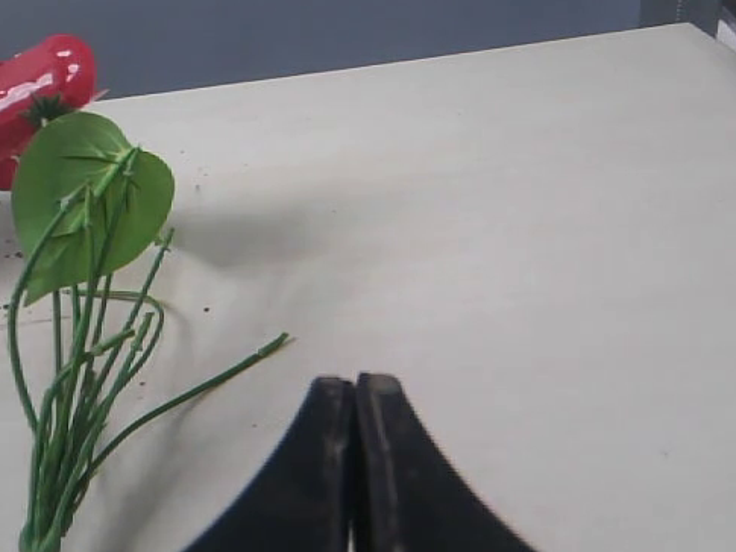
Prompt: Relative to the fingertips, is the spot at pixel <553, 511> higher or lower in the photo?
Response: lower

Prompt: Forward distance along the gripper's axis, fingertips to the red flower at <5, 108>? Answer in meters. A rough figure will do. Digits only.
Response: 0.29

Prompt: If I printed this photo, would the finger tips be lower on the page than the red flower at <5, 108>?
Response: yes

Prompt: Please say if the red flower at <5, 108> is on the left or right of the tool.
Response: left

